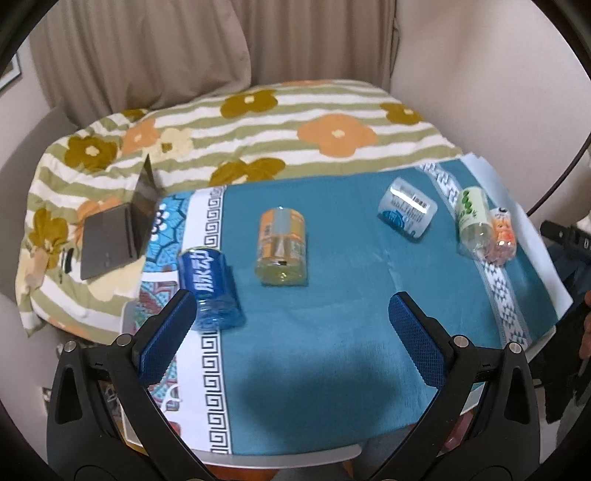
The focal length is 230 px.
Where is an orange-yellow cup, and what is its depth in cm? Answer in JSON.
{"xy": [283, 246], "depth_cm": 25.1}
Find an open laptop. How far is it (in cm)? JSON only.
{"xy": [118, 229], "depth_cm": 58.4}
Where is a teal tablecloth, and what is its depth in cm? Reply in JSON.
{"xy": [325, 333], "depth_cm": 24.7}
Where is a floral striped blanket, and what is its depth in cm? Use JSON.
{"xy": [259, 130], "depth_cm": 81.3}
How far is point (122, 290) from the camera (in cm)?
46.5
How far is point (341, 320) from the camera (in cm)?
25.5
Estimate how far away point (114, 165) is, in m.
0.762
